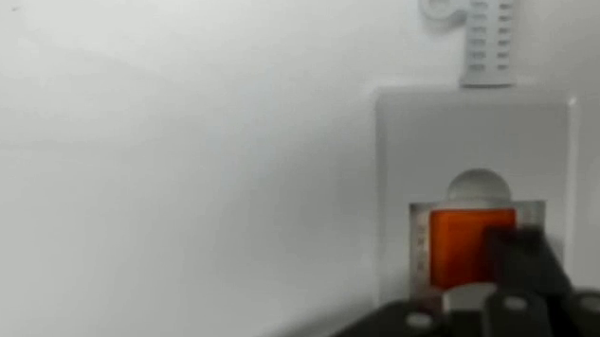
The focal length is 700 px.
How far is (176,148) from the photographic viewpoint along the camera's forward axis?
0.207 meters

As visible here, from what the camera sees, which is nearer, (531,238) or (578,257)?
(531,238)

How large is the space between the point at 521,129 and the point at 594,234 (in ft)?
0.143

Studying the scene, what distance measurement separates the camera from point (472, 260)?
172 millimetres

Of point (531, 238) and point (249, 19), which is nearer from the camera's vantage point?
point (531, 238)

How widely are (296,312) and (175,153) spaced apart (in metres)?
0.059

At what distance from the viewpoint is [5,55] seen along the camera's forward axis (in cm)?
20.6

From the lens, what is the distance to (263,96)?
0.202 meters

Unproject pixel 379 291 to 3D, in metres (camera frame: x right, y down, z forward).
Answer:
(0.024, 0.037, 0.207)

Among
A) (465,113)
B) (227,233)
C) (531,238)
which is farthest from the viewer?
(227,233)

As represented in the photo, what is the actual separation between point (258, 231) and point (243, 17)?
0.062 metres

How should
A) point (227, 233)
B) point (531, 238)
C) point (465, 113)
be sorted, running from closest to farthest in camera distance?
point (531, 238) → point (465, 113) → point (227, 233)

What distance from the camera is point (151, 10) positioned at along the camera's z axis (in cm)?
20.1

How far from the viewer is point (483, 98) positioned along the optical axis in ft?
0.620

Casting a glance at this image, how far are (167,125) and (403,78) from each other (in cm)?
6.9

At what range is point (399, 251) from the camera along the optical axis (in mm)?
192

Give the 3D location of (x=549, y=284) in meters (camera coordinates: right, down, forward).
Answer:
(0.050, 0.023, 0.133)

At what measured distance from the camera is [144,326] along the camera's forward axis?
216mm

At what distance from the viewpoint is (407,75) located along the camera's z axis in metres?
0.197

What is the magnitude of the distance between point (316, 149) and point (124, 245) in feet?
0.208

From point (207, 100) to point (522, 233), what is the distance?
9.7 centimetres

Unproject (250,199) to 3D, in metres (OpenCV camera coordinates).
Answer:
(-0.014, 0.009, 0.207)
